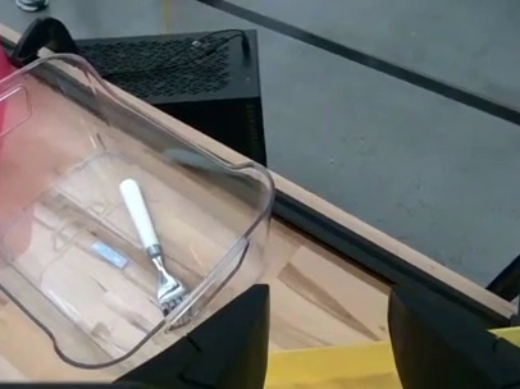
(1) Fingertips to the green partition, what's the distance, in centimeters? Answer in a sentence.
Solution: I don't see the green partition anywhere in the frame.
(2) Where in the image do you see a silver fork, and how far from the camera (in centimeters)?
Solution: [149, 243], 36.5cm
